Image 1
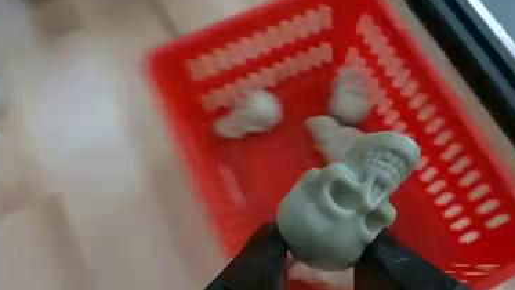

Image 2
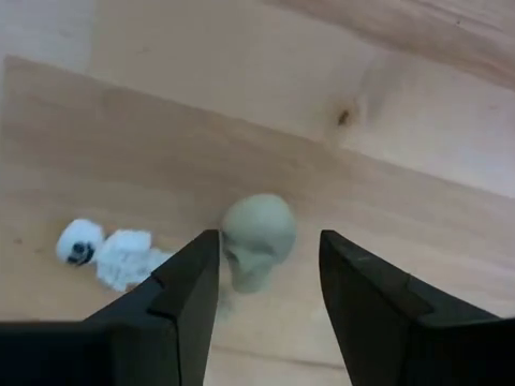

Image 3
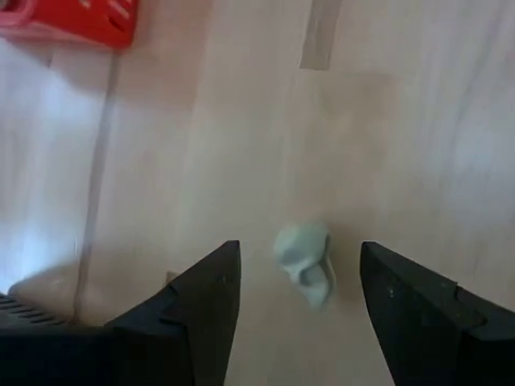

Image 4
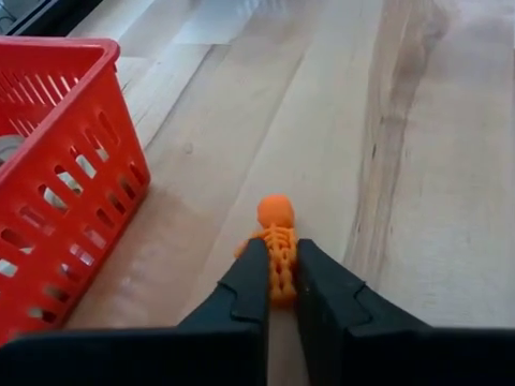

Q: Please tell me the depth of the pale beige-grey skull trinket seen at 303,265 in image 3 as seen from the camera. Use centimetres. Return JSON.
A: {"value_cm": 13.2}
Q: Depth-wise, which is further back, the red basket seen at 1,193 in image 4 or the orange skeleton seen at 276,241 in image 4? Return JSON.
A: {"value": "orange skeleton"}
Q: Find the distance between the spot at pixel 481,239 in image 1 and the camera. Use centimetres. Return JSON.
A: {"value_cm": 19.2}
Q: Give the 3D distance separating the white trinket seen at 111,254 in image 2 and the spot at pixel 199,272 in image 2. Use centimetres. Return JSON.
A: {"value_cm": 4.1}
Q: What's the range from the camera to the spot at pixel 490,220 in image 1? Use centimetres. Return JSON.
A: {"value_cm": 18.4}
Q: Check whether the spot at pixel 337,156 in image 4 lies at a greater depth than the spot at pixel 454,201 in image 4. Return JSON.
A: {"value": true}
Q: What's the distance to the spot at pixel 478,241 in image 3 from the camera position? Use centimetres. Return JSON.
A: {"value_cm": 11.9}
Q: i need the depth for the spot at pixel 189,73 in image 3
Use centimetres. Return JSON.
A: {"value_cm": 15.6}
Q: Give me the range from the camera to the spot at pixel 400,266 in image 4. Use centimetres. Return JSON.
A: {"value_cm": 10.5}
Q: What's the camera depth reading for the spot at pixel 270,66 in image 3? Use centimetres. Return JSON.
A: {"value_cm": 14.4}
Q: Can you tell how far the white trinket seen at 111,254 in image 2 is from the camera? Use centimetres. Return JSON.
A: {"value_cm": 10.3}
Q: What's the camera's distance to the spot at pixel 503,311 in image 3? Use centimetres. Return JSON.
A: {"value_cm": 6.3}
